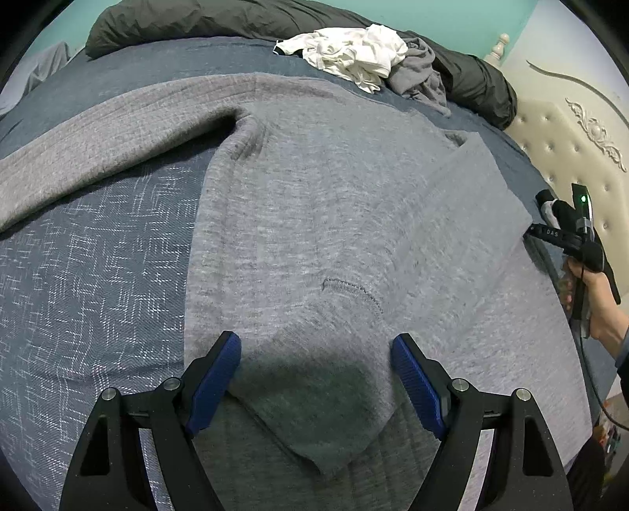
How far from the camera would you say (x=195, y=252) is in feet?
0.385

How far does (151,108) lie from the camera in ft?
0.543

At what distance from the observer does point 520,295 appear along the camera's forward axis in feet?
0.603

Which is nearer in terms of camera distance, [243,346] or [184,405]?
[184,405]

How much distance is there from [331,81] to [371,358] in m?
0.491

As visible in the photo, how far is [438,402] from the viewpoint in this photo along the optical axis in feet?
0.208

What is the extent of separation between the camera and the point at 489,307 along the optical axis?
15.9cm

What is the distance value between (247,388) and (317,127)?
0.232 metres

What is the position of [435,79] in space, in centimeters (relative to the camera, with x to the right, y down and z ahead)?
(36.2, -56.9, 49.3)

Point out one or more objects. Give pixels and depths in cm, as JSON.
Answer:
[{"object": "grey sweater", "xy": [314, 219], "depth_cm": 15.2}]

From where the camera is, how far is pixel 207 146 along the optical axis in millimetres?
165

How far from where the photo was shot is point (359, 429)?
0.090 metres

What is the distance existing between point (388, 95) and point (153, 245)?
0.545m

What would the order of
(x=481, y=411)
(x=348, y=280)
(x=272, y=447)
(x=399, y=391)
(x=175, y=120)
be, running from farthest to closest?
(x=175, y=120)
(x=348, y=280)
(x=399, y=391)
(x=272, y=447)
(x=481, y=411)

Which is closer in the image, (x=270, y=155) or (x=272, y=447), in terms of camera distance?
(x=272, y=447)

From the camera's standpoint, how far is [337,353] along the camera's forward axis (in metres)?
0.106

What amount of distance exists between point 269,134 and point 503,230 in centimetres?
28.9

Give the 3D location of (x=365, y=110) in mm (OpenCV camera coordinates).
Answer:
(70, -223, 284)
